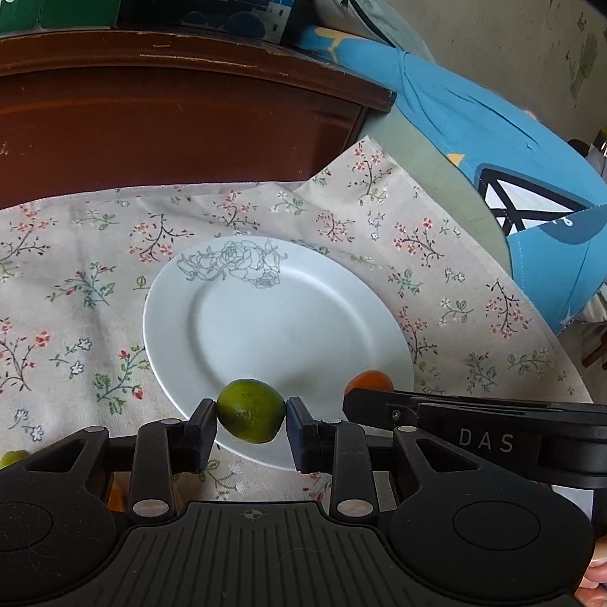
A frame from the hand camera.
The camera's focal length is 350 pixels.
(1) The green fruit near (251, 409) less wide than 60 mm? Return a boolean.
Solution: True
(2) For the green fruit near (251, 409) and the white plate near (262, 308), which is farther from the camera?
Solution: white plate
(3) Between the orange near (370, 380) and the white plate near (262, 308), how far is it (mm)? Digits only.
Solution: 105
